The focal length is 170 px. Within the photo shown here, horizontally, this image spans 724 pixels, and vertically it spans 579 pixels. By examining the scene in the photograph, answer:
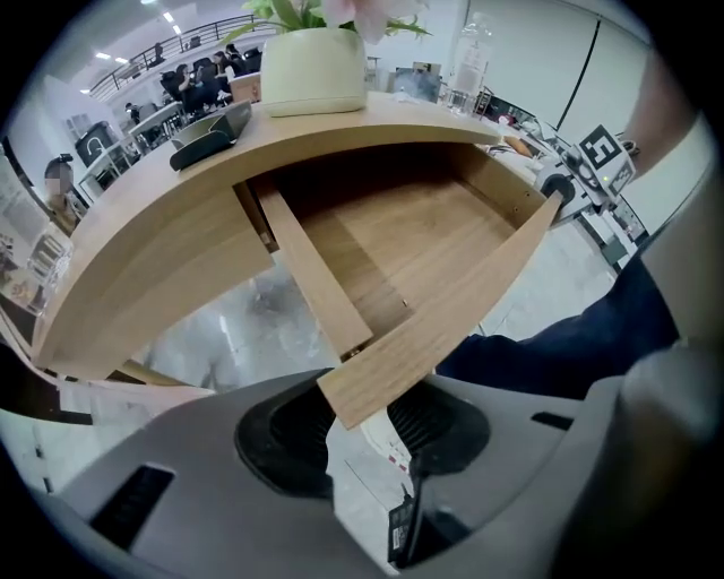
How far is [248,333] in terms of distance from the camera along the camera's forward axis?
0.51 m

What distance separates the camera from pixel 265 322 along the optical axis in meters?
0.53

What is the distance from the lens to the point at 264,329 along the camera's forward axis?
52.3 cm
